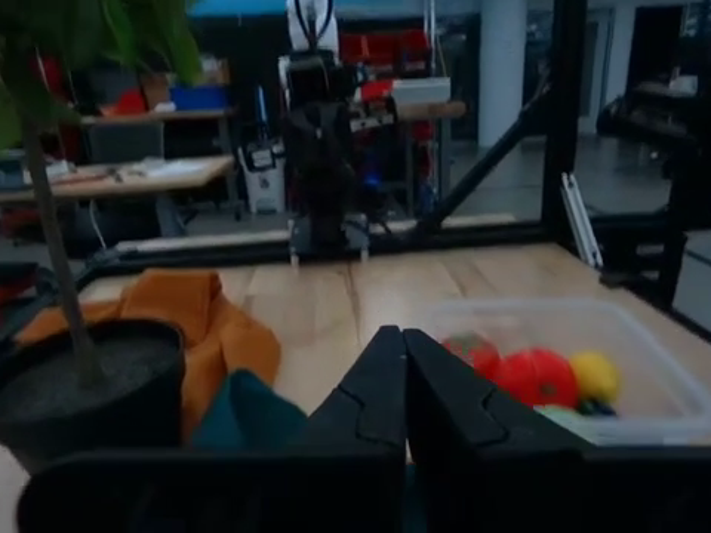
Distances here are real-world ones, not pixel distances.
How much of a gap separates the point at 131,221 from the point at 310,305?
2.278 metres

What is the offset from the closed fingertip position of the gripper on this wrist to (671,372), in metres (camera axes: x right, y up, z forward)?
(0.191, -0.047, 0.192)

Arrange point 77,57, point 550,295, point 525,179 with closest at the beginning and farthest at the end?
point 77,57
point 550,295
point 525,179

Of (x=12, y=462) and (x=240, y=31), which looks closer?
(x=12, y=462)

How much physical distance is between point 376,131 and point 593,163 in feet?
18.027

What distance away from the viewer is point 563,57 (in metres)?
0.681

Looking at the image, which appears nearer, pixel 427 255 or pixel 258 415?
pixel 258 415

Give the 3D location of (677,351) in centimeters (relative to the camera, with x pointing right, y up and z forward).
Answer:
(30.5, -8.1, 44.7)

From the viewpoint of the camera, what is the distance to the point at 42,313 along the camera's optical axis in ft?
1.906

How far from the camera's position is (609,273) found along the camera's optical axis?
63.6 cm

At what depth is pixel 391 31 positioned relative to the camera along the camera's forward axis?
14.514ft

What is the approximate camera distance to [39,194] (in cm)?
27.1

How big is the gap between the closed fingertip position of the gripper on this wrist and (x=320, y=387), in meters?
0.339

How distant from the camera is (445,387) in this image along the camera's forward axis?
7.5 cm

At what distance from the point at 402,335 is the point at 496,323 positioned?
1.153 feet

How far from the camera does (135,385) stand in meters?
0.302

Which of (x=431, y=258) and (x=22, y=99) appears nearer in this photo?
(x=22, y=99)

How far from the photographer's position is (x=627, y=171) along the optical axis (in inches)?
196.42

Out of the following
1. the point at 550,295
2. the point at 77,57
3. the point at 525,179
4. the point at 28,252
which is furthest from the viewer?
the point at 525,179

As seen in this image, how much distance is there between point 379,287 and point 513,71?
4.517m

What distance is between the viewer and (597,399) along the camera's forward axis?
0.341 meters

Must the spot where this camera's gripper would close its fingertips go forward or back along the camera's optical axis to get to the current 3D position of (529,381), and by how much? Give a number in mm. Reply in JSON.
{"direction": "forward", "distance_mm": 223}

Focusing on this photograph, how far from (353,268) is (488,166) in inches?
10.16

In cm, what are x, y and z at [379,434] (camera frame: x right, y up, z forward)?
(0.3, -2.1, 6.1)

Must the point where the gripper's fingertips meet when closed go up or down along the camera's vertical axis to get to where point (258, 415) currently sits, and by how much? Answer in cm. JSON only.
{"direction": "down", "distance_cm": 8.7}

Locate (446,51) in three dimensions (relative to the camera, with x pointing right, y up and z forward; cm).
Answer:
(87.1, 205.7, 458.3)

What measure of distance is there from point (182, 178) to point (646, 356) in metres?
2.268
